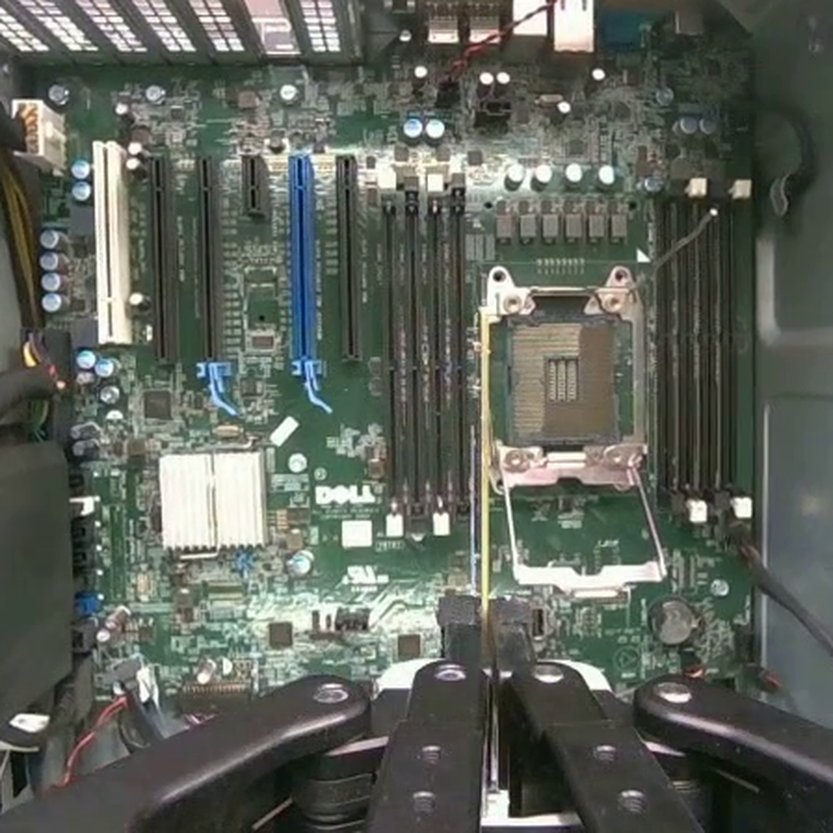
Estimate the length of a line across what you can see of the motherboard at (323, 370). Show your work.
True span ~ 30.4 cm
Edges: (76, 384), (750, 348)
Apparent span = sqrt((750 - 76)**2 + (384 - 348)**2) = 675 px
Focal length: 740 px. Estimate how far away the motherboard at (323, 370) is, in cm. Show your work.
Depth = focal length * true span / apparent span = 740 * 30.4 / 675 = 33.3 cm
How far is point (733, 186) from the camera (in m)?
0.321
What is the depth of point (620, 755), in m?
0.083
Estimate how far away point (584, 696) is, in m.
0.103
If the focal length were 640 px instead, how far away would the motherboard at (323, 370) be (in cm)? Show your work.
Depth = focal length * true span / apparent span = 640 * 30.4 / 675 = 28.8 cm
